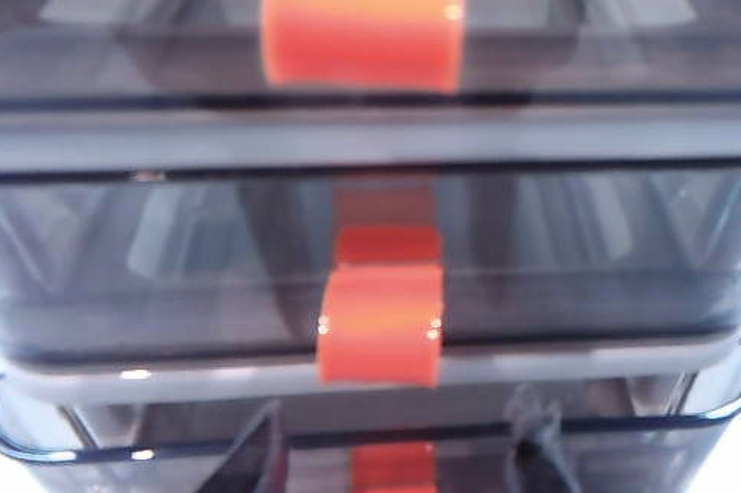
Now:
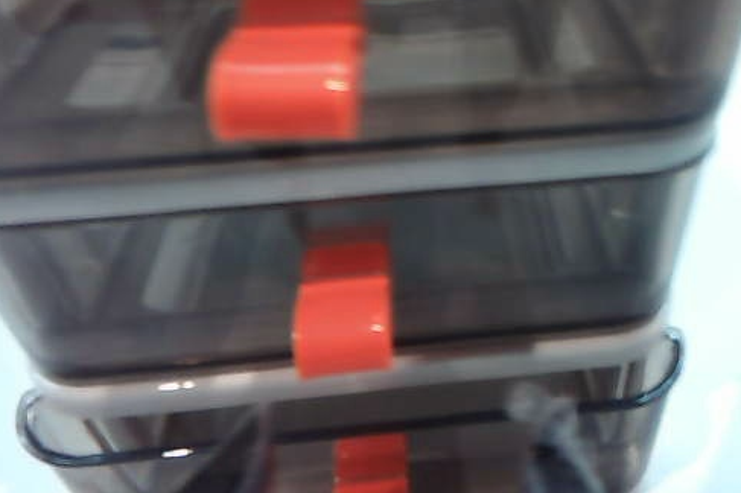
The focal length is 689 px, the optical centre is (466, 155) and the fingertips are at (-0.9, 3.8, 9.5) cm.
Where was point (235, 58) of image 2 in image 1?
out of view
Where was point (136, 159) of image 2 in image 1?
[131, 98]
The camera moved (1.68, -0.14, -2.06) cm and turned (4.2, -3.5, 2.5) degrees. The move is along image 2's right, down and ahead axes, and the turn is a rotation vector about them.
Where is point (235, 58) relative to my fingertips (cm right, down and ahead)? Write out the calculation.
In image 1: out of view, so can't triangulate
Estimated depth ≈ 8.6 cm
Right of the camera = (x − centre x) × depth ÷ focal length = (235 − 466) × 8.6 ÷ 689 = -2.9 cm
Down from the camera = (y − centre y) × depth ÷ focal length = (58 − 155) × 8.6 ÷ 689 = -1.2 cm
Offset = (right, down, depth) − fingertips = (-2.9, -1.2, 8.6) − (-0.9, 3.8, 9.5) = (-2.0, -5.0, -0.9) cm
Is that point where the fingertips would close? no
